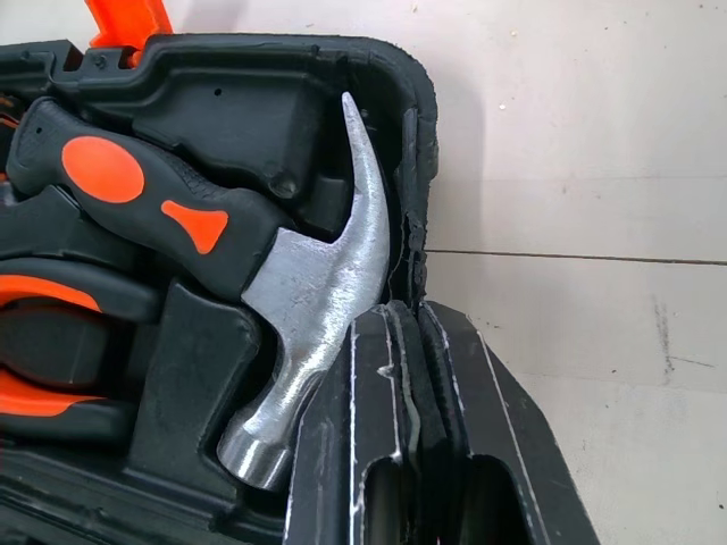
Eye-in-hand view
1. What is the depth value of the hammer at column 323, row 318 in mm? Reply in plain English.
Somewhere near 101 mm.
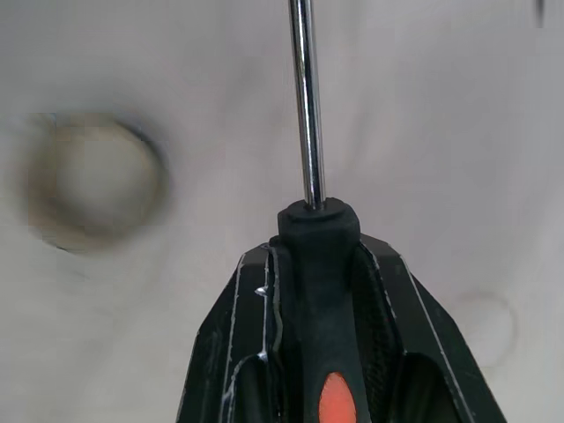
2. What is the depth value of the slim orange-and-black-handled screwdriver at column 308, row 175 in mm? Reply in plain English.
Somewhere near 89 mm.
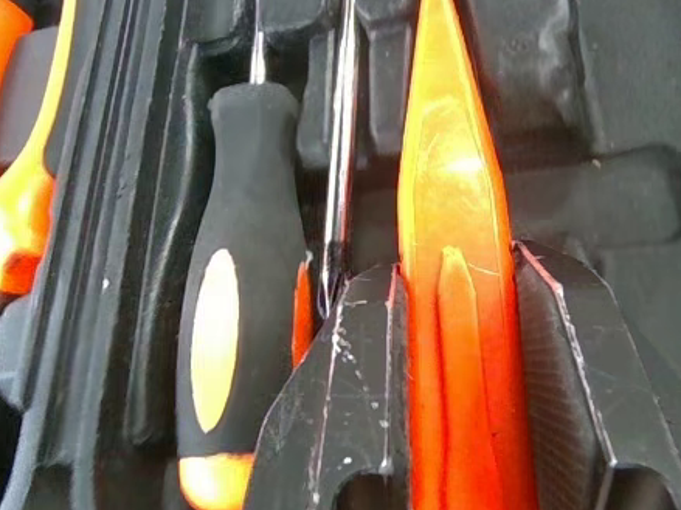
3. What is the depth value of the small all-orange screwdriver at column 456, row 337 in mm? Reply in plain English.
Somewhere near 82 mm.
